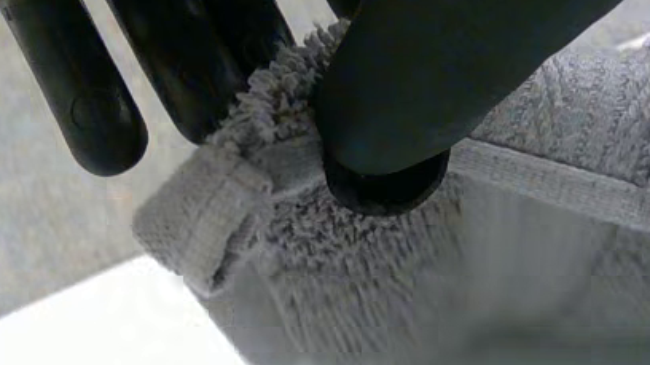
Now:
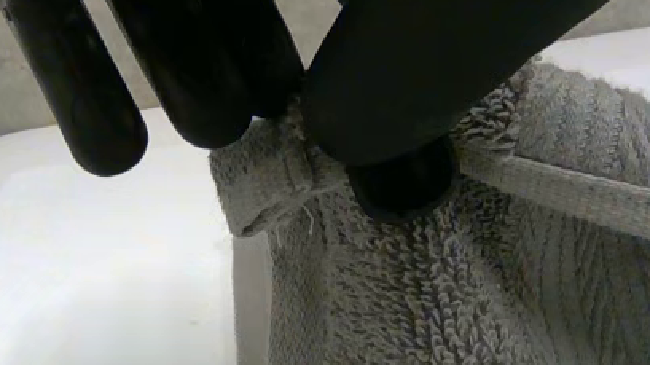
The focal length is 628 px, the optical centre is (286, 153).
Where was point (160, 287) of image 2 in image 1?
out of view
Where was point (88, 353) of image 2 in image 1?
out of view
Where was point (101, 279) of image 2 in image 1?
out of view
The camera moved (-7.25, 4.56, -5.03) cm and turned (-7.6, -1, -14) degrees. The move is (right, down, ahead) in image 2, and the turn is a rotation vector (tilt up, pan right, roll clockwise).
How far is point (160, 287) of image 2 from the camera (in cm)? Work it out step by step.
Match in image 1: out of view, so can't triangulate
Depth by eye ≈ 32.1 cm
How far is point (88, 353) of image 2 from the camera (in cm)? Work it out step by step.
Match in image 1: out of view, so can't triangulate
Depth by eye ≈ 27.9 cm
